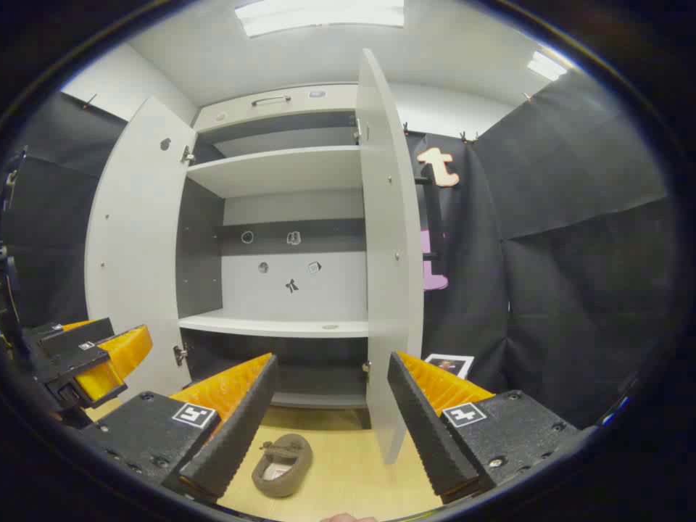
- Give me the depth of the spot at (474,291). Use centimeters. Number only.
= 94.3
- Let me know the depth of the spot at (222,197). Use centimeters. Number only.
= 71.3
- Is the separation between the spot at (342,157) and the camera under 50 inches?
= Yes.
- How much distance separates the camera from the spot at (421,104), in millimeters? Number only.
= 1293
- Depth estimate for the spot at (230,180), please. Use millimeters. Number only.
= 593
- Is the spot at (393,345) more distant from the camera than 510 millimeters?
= No.
